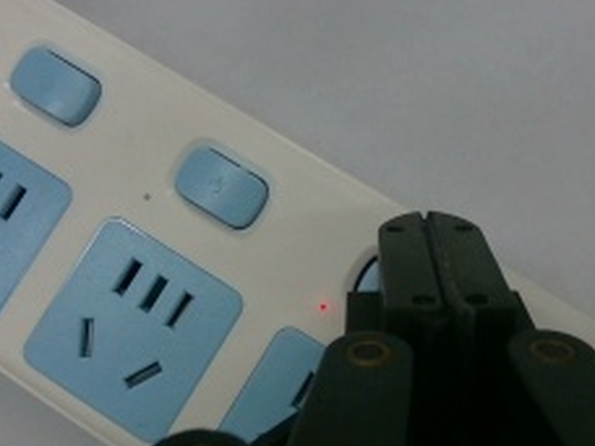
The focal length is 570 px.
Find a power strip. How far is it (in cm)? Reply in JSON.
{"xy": [79, 215], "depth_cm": 11.4}
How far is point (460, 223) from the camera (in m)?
0.099
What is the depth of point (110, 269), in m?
0.113
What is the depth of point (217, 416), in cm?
10.9
